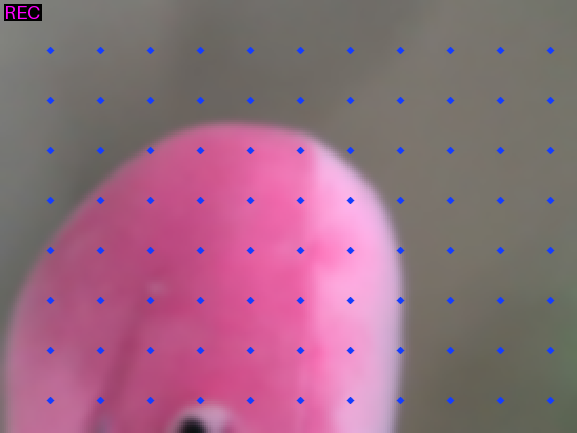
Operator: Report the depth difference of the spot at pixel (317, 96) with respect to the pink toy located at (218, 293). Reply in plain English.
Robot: The spot at pixel (317, 96) is farther by 29.9 centimetres.
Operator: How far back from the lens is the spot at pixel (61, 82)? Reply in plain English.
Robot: Maybe 42.6 centimetres.
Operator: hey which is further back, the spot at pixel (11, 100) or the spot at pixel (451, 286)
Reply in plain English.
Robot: The spot at pixel (451, 286) is the more distant one.
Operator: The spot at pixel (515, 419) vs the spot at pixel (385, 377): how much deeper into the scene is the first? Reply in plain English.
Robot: By about 50.0 centimetres.
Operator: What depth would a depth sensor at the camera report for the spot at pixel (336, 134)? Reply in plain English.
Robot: I'd say 49.6 centimetres.
